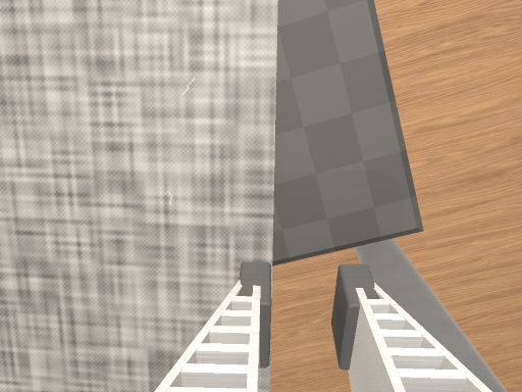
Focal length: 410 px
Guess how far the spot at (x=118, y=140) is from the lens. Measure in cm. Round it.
11 cm.

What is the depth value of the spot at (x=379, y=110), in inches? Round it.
4 in.

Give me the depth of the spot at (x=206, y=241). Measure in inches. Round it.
4 in.

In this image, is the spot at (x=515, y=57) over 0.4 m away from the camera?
Yes.

